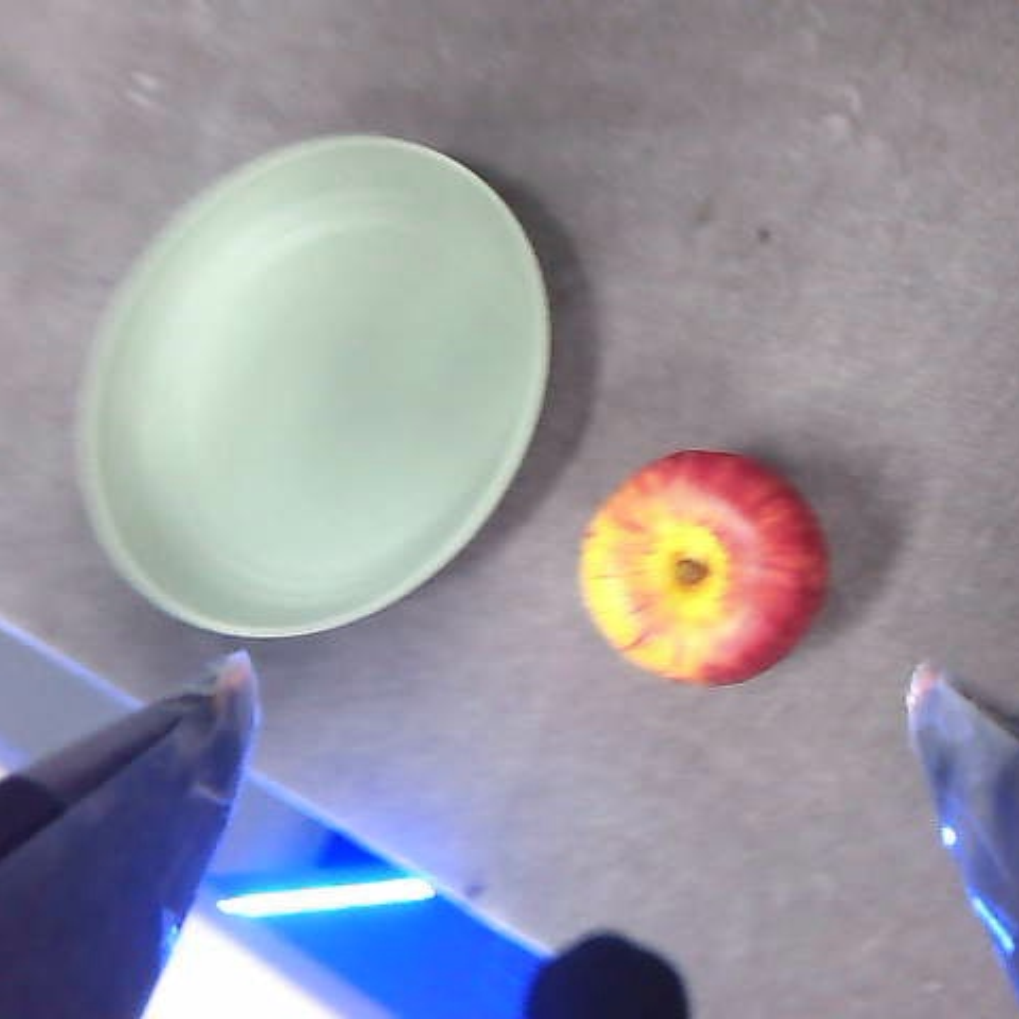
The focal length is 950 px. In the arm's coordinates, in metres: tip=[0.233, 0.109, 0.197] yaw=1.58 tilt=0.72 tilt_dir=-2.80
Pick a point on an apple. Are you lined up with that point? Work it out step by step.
Apple: at (703, 567)
Where the gripper would land if lowered vertically: (747, 755)
Gap right in the picture ≈ -0.003 m
Gap up in the picture ≈ 0.047 m
Picture right, in the arm's axes = (cos(yaw), sin(yaw)) = (cos(1.58), sin(1.58)) = (-0.009, 1.000)
Picture up, in the arm's axes = (-sin(yaw), cos(yaw)) = (-1.000, -0.009)
Move = gap right · picture right + gap up · picture up = -0.003 · (-0.009, 1.000) + 0.047 · (-1.000, -0.009) = (-0.047, -0.003) m
Target = tip + move = (0.233, 0.109) + (-0.047, -0.003) = (0.186, 0.106) m
Distance to move = √((-0.047)² + (-0.003)²) = 0.047 m
Lined up (within 0.02 m)? 0.047 ≥ 0.02, so no
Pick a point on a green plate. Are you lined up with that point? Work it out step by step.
Green plate: at (315, 387)
Where the gripper would land if lowered vertically: (747, 755)
Gap right in the picture ≈ -0.170 m
Gap up in the picture ≈ 0.147 m
Picture right, in the arm's axes = (cos(yaw), sin(yaw)) = (cos(1.58), sin(1.58)) = (-0.009, 1.000)
Picture up, in the arm's axes = (-sin(yaw), cos(yaw)) = (-1.000, -0.009)
Move = gap right · picture right + gap up · picture up = -0.170 · (-0.009, 1.000) + 0.147 · (-1.000, -0.009) = (-0.145, -0.171) m
Target = tip + move = (0.233, 0.109) + (-0.145, -0.171) = (0.088, -0.062) m
Distance to move = √((-0.145)² + (-0.171)²) = 0.224 m
Lined up (within 0.02 m)? 0.224 ≥ 0.02, so no
